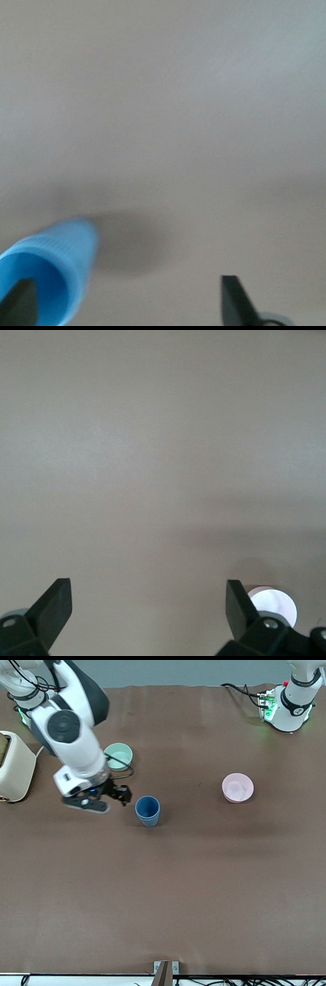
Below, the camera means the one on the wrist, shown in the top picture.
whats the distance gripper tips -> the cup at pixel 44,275 I'd put it at 189 mm.
